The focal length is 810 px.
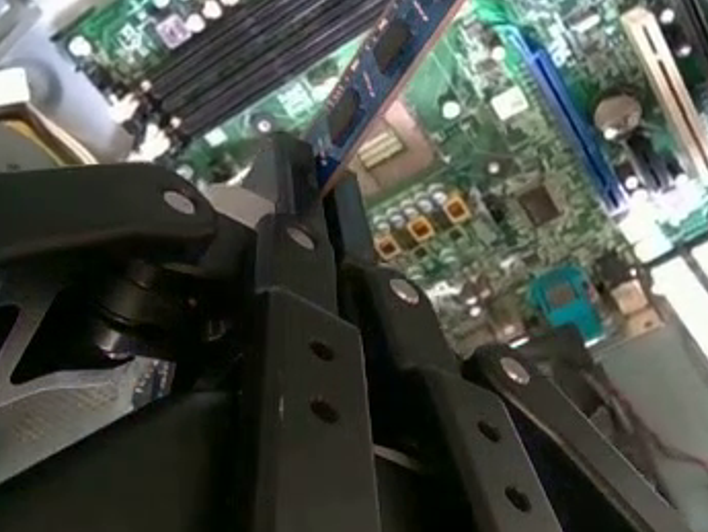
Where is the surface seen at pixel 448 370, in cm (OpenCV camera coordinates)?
(1.3, 1.4, 11.3)

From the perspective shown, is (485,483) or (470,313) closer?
(485,483)

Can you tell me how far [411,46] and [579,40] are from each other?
0.223 metres

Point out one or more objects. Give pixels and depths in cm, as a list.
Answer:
- ram [421,7]: 14.6 cm

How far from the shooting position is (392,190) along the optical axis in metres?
0.376

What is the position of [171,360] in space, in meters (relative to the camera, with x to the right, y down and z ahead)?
(-0.025, 0.013, 0.109)

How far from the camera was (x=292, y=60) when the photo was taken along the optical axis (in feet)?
1.091

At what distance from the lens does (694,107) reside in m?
0.361

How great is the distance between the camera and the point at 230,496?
2.91 inches

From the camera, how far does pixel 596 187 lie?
15.01 inches

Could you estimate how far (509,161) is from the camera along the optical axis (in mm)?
373

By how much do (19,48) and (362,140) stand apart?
9.78 inches

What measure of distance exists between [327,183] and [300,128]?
214 millimetres

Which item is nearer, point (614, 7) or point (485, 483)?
point (485, 483)

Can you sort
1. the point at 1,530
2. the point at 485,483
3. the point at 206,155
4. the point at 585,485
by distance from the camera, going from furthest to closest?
1. the point at 206,155
2. the point at 585,485
3. the point at 485,483
4. the point at 1,530

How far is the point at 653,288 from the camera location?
1.312 ft

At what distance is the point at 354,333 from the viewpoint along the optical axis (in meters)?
0.100

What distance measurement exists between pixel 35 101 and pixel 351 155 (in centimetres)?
25.3
